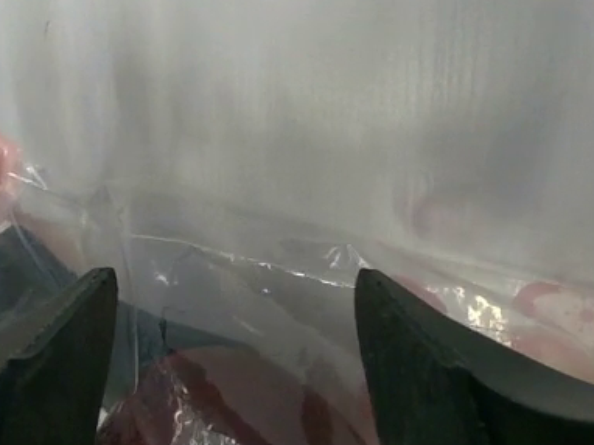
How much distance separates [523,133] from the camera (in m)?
0.158

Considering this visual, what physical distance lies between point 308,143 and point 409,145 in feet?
0.112

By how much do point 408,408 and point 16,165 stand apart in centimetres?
25.2

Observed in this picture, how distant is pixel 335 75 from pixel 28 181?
17.9 cm

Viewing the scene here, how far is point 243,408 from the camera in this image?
195 millimetres

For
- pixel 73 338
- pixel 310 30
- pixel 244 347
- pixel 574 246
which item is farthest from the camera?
pixel 244 347

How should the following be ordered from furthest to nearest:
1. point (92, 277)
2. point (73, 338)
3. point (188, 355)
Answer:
point (188, 355)
point (92, 277)
point (73, 338)

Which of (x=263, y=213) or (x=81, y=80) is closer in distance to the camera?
(x=263, y=213)

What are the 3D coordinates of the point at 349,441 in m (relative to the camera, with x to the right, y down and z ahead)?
(0.016, 0.068, 0.194)

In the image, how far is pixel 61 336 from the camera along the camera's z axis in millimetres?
102

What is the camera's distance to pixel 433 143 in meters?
0.172

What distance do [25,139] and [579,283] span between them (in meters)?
0.248

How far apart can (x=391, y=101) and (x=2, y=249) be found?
0.165 m

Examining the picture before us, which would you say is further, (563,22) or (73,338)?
(563,22)

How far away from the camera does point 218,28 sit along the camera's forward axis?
20.1 cm

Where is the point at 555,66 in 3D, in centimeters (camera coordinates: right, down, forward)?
(6.1, -3.7, 14.9)

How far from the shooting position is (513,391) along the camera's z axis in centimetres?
7.7

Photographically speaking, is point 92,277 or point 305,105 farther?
point 305,105

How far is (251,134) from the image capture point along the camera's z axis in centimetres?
20.8

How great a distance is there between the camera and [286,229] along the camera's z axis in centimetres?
21.2

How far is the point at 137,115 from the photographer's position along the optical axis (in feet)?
0.779

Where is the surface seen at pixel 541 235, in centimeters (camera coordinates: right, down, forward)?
(6.3, 0.3, 16.4)

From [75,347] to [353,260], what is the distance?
0.109 metres
